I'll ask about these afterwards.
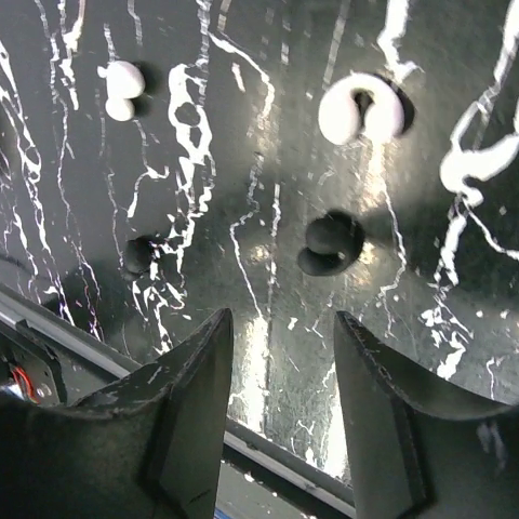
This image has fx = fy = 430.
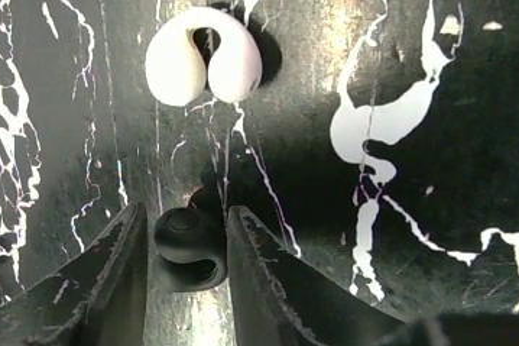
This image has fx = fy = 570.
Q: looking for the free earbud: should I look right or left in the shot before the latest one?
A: right
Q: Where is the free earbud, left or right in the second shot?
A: left
